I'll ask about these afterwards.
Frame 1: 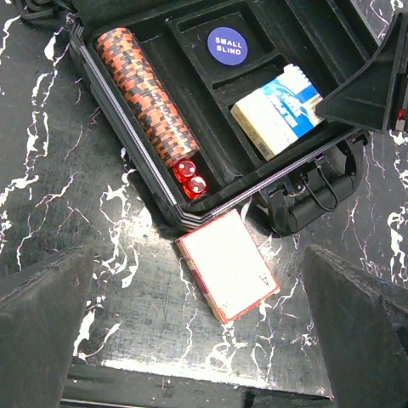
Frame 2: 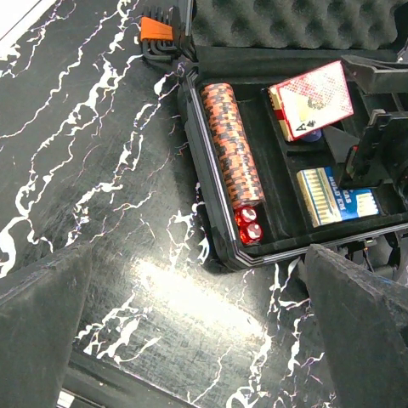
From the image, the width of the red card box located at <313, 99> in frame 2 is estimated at 8.1 cm.
